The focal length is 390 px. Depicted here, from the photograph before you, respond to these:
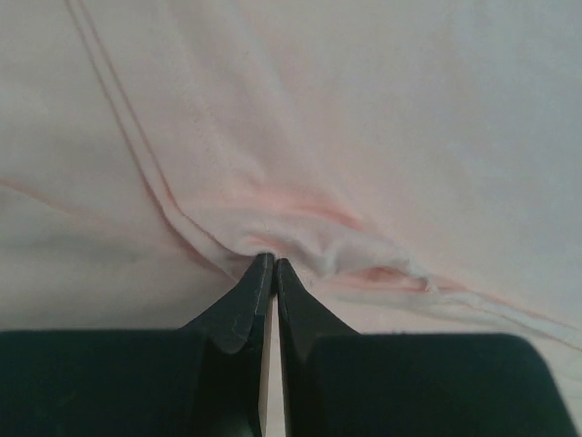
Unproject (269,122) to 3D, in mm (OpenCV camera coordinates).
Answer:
(-9, -40, 161)

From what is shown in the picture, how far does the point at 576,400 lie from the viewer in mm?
242

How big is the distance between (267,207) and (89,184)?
0.230 ft

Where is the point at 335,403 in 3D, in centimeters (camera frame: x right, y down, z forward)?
(0.3, 1.4, 3.0)

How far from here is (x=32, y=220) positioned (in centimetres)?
13.7

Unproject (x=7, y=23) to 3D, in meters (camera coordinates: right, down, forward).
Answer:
(-0.098, -0.068, 0.128)

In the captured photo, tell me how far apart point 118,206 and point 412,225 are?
0.438 feet

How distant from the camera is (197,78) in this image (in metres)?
0.150

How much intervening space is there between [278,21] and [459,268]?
14.8cm

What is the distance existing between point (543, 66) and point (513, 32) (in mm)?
25

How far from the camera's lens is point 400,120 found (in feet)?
0.592

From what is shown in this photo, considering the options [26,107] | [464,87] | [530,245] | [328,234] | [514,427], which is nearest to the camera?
[514,427]

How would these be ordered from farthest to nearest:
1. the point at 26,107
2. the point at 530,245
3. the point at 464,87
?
the point at 530,245, the point at 464,87, the point at 26,107

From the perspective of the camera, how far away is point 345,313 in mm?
182

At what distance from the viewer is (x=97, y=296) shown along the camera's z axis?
148 millimetres

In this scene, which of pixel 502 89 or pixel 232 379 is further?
pixel 502 89

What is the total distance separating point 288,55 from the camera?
160mm

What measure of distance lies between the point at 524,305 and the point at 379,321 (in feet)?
0.308

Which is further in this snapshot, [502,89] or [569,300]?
[569,300]

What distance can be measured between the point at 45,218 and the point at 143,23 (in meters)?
0.082

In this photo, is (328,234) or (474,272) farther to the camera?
(474,272)

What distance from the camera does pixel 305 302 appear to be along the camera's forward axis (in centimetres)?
9.6

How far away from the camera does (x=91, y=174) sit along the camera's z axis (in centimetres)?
14.2
